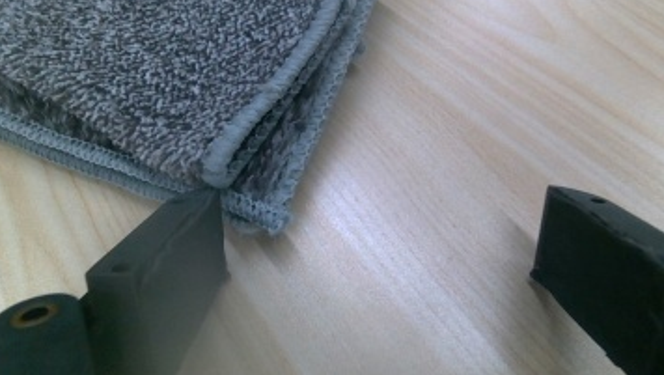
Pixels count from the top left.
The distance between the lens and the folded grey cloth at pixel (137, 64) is 10.8 centimetres.
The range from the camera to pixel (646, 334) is 6.2 centimetres.
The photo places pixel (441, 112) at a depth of 12.6 centimetres.
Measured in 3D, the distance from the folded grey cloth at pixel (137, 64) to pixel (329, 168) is 5.8 centimetres.
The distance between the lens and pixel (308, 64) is 11.2 centimetres.
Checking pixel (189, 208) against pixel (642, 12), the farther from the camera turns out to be pixel (642, 12).
